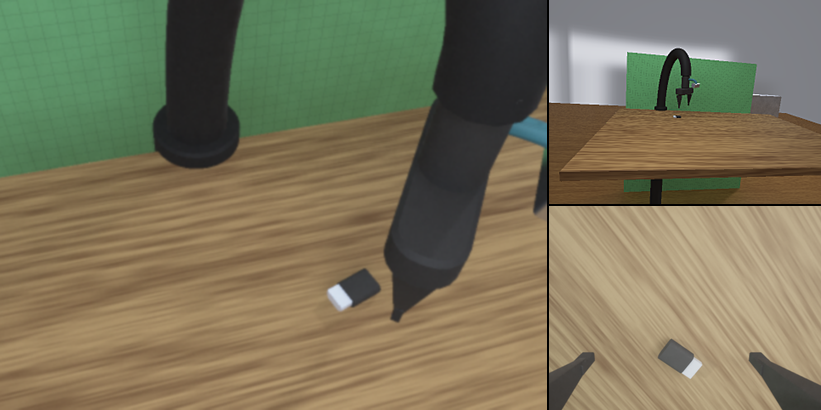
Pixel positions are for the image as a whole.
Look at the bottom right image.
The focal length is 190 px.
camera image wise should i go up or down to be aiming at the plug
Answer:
Down
